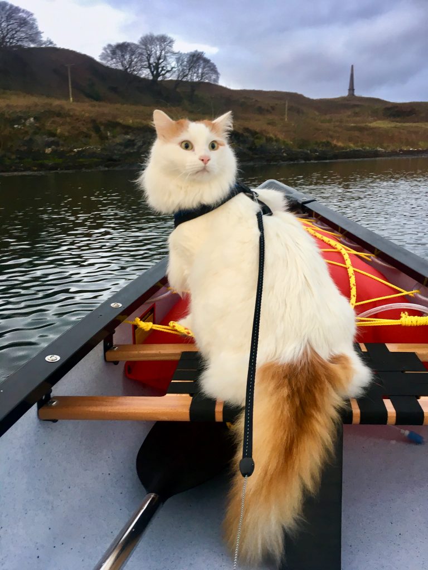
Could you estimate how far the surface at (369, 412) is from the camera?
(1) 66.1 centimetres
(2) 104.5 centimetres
(1) 66.1 centimetres
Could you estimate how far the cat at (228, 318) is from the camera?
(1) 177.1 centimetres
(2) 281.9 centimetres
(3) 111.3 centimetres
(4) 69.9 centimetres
(4) 69.9 centimetres
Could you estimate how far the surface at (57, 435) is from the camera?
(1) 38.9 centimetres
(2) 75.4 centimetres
(2) 75.4 centimetres
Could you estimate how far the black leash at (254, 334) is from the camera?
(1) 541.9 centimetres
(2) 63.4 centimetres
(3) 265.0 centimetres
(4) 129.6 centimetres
(2) 63.4 centimetres
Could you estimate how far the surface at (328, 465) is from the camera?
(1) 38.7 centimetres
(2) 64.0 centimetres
(2) 64.0 centimetres
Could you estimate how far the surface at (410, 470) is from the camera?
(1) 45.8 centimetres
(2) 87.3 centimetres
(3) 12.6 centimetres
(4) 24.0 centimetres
(2) 87.3 centimetres
